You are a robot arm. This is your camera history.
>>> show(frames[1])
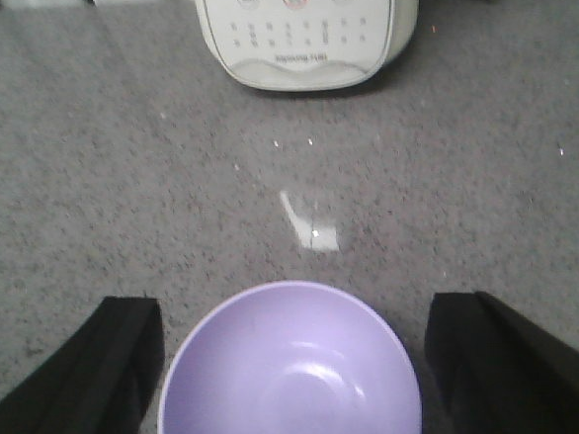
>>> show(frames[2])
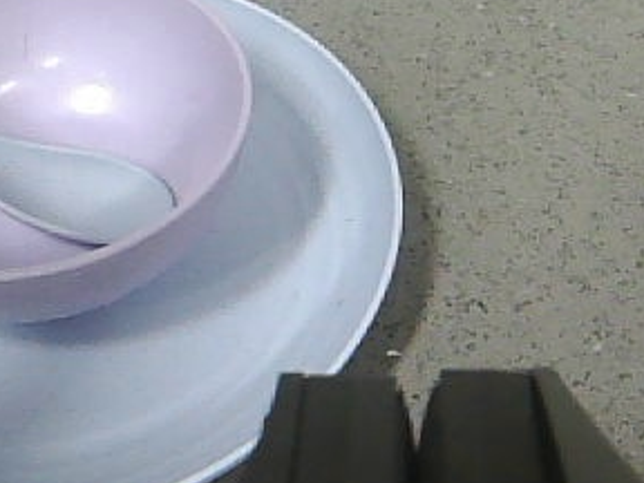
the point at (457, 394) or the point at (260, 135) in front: point at (457, 394)
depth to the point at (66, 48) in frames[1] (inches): 20.7
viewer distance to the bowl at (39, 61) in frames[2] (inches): 15.5
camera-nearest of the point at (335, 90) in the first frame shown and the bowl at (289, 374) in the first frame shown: bowl at (289, 374) in the first frame shown
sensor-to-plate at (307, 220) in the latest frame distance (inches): 14.8
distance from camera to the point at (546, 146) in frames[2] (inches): 16.3
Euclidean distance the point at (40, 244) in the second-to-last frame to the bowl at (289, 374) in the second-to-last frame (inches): 9.0
